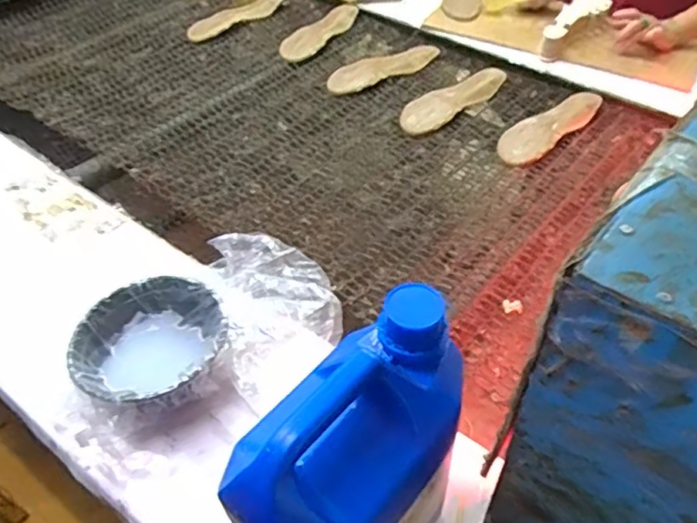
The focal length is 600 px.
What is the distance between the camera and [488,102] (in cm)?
113.7

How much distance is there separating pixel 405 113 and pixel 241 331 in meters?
0.605

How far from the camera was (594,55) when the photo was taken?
1.197 meters

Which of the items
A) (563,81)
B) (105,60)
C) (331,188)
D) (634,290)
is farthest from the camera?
(105,60)

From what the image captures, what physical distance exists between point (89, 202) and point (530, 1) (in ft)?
3.323

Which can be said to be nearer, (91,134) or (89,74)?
(91,134)

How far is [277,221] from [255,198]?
6.3 cm

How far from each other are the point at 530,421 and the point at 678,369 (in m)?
0.130

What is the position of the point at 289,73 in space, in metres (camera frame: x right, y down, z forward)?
(-0.118, -0.381, 1.238)

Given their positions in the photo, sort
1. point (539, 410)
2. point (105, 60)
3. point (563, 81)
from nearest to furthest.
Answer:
point (539, 410), point (563, 81), point (105, 60)

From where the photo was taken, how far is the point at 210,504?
650 mm

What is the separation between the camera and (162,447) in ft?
2.067

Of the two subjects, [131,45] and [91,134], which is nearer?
[91,134]

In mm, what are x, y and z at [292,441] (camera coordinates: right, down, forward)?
(-31, 102, 334)

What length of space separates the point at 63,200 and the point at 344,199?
0.424 m

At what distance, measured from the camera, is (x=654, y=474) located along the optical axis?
0.358 metres

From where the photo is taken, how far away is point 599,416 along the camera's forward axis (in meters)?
0.360

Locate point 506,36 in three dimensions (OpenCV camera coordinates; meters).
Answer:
(0.345, -0.489, 1.301)

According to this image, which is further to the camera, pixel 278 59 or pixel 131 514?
pixel 278 59

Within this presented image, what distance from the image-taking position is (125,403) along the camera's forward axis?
0.603 meters

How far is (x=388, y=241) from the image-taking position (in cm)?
89.0

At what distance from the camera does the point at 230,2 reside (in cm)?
150.0

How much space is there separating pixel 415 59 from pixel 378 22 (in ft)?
0.629
